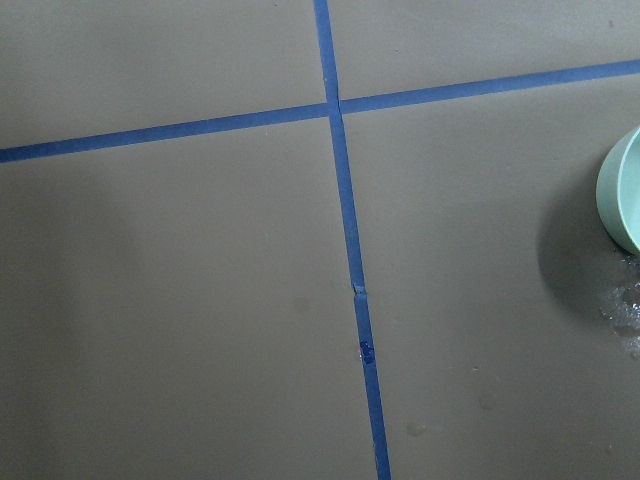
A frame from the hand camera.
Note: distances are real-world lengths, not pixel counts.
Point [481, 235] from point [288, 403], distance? 18.7cm
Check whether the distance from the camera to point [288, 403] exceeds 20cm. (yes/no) yes
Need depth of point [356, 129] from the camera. 33.3cm
